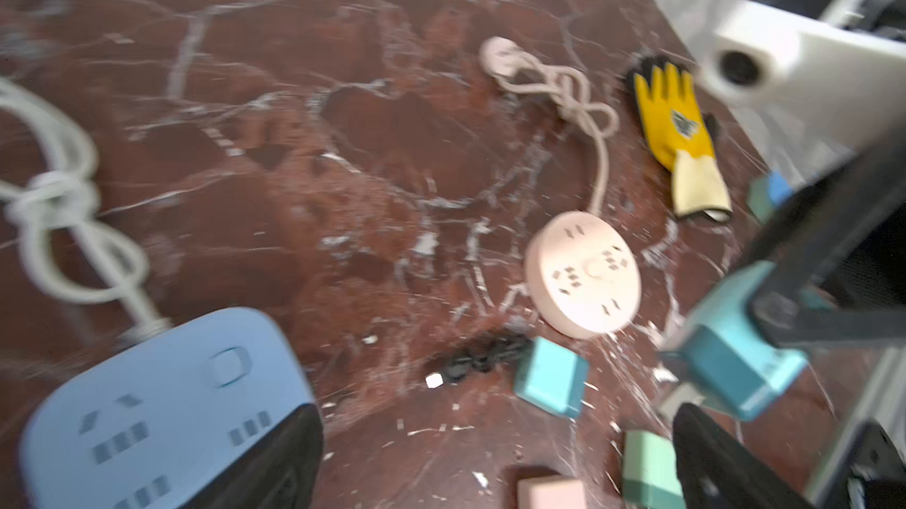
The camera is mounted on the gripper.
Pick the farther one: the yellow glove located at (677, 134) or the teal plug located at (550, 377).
the yellow glove

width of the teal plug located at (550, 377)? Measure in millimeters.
approx. 50 mm

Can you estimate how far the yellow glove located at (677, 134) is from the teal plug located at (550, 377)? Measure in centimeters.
approx. 33.2 cm

